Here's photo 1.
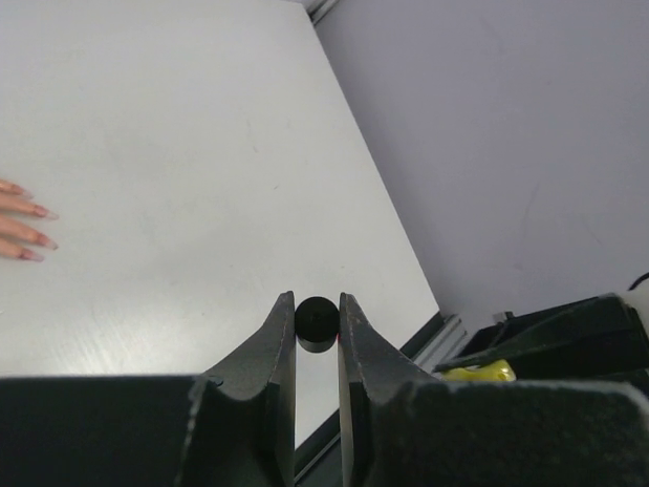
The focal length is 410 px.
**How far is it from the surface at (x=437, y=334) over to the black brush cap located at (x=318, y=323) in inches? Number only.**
29.6

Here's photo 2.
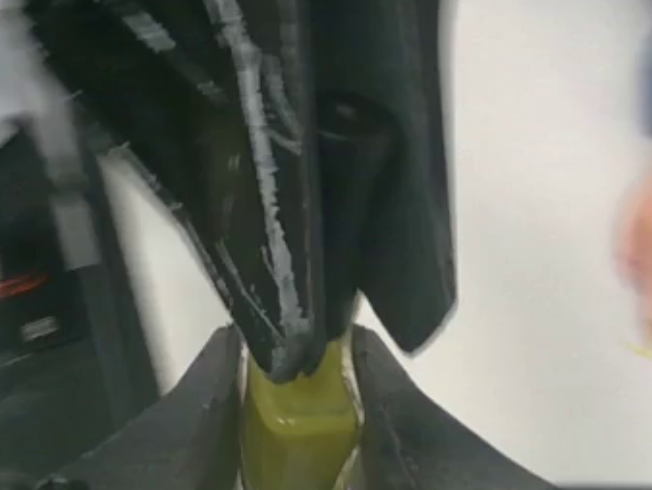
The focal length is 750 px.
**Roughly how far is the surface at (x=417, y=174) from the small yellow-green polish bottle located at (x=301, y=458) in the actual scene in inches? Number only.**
1.7

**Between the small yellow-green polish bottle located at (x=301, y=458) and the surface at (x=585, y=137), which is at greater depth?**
surface at (x=585, y=137)

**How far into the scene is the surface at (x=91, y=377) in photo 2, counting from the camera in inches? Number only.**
22.2

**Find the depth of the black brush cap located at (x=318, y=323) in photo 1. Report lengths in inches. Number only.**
5.2

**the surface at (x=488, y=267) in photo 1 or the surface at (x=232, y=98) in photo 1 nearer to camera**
surface at (x=232, y=98) in photo 1

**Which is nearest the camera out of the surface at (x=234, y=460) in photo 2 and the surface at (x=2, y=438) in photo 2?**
surface at (x=234, y=460) in photo 2

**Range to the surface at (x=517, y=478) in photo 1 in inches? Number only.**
1.2

